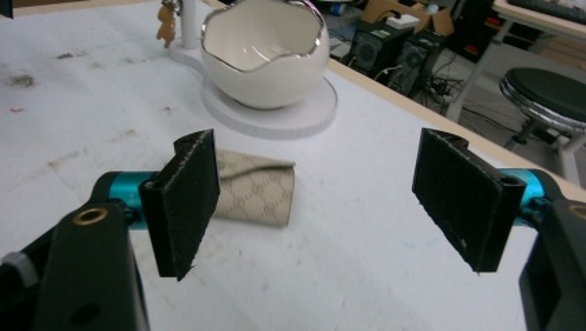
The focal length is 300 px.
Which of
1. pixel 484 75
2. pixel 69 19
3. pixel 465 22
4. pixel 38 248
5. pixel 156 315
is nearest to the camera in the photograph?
pixel 38 248

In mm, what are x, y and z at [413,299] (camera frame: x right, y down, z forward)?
(89, 99, 219)

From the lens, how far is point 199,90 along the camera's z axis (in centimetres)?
36.6

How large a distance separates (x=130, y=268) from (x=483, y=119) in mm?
1943

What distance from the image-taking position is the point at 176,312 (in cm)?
18.7

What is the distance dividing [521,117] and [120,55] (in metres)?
2.065

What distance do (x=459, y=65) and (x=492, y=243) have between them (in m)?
2.497

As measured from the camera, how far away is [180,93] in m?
0.355

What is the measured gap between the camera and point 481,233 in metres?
0.083

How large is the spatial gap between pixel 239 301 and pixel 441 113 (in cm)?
166.8

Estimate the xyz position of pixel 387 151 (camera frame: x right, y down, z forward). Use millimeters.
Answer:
(108, -16, 341)

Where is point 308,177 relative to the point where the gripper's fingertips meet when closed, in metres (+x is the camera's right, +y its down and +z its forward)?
(0.007, 0.005, 0.179)

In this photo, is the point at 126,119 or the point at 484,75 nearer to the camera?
the point at 126,119

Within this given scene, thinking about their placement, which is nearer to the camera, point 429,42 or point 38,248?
point 38,248

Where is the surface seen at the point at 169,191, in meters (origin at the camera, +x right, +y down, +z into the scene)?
(-0.030, 0.006, 0.072)

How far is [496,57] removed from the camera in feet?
4.941

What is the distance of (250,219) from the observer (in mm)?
237

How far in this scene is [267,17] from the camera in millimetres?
348

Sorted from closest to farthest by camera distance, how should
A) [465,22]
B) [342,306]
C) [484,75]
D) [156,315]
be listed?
[156,315] < [342,306] < [484,75] < [465,22]

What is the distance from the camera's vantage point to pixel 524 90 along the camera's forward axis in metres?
0.915

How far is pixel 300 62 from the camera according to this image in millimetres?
275

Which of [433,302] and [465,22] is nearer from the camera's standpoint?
[433,302]

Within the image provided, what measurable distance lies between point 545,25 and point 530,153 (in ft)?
2.281

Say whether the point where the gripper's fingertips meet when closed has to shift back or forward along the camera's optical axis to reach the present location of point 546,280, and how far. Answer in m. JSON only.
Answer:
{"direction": "back", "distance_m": 0.047}

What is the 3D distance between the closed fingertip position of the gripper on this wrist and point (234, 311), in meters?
0.129

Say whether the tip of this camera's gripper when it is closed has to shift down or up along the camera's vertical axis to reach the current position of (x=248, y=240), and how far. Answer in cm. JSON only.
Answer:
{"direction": "down", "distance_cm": 5.2}

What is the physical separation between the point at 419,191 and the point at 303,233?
13.7 centimetres
